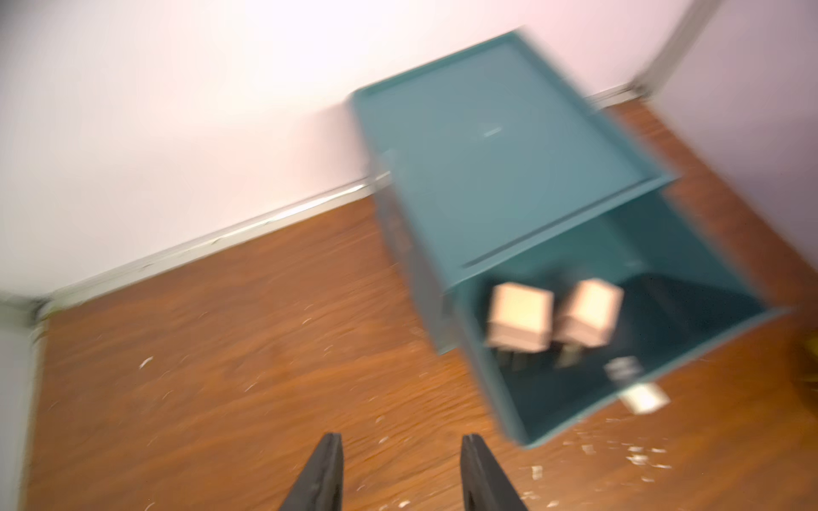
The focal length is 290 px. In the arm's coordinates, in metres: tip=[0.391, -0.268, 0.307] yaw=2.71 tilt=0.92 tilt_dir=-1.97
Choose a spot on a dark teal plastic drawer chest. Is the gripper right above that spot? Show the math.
Dark teal plastic drawer chest: pixel (518, 190)
Going straight down, the gripper lands at: (419, 421)
Offset right in the image ≈ 0.077 m
Offset up in the image ≈ 0.143 m
Image right, in the arm's axes = (cos(yaw), sin(yaw)) = (cos(2.71), sin(2.71)) = (-0.908, 0.418)
Image up, in the arm's axes = (-sin(yaw), cos(yaw)) = (-0.418, -0.908)
Move = offset right × image right + offset up × image up = 0.077 × (-0.908, 0.418) + 0.143 × (-0.418, -0.908) = (-0.130, -0.098) m
Target = tip + move = (0.391, -0.268) + (-0.130, -0.098) = (0.261, -0.366) m
Distance to move = √((-0.130)² + (-0.098)²) = 0.163 m
Lined up (within 0.02 m)? 0.163 ≥ 0.02, so no
